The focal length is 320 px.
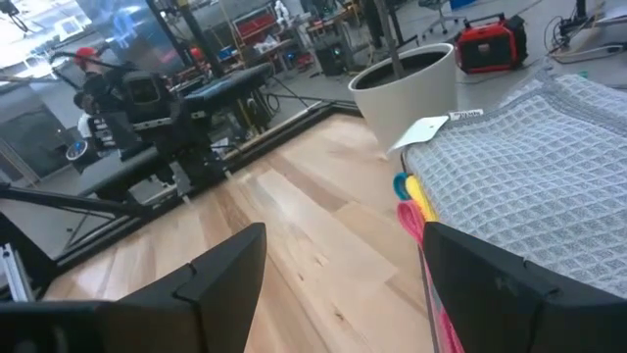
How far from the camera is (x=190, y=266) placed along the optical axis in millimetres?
71

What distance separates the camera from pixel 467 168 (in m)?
0.203

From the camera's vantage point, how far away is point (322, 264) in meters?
0.364

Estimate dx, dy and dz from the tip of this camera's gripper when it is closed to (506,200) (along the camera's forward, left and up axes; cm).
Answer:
(6.7, -9.7, 0.6)

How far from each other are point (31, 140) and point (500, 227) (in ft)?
17.351

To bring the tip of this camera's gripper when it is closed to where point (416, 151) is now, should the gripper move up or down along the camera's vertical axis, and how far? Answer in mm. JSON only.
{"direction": "up", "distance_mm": 39}

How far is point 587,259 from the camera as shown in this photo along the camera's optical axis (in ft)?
0.458

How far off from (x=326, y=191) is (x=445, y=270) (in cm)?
41.1

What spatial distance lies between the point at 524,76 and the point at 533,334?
2926 mm

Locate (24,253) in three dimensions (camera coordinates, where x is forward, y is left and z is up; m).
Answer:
(0.622, 0.571, -0.149)

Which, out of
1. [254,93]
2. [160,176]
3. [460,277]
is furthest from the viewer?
[254,93]

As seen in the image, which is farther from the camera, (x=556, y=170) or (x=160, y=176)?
(x=160, y=176)

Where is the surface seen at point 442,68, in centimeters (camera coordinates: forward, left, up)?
(34.1, -13.9, 11.9)

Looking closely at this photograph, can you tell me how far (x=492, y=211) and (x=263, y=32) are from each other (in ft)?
15.587

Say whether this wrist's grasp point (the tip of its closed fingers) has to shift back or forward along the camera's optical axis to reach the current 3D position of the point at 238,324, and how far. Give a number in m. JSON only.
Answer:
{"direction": "back", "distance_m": 0.030}

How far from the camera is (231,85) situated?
3.728 feet

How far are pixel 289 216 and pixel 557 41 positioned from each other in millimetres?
3052

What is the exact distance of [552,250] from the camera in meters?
0.148

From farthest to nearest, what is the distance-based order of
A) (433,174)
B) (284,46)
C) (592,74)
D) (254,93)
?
1. (284,46)
2. (592,74)
3. (254,93)
4. (433,174)

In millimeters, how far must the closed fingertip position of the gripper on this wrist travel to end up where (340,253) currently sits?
269

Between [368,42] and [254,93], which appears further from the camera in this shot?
[368,42]

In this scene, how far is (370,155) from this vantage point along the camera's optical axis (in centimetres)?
54.4

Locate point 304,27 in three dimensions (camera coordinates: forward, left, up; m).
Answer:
(4.538, 0.135, 2.154)

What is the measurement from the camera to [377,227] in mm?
379

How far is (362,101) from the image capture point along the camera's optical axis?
384 mm

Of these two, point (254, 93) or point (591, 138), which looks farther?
point (254, 93)

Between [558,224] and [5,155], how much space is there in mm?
5383
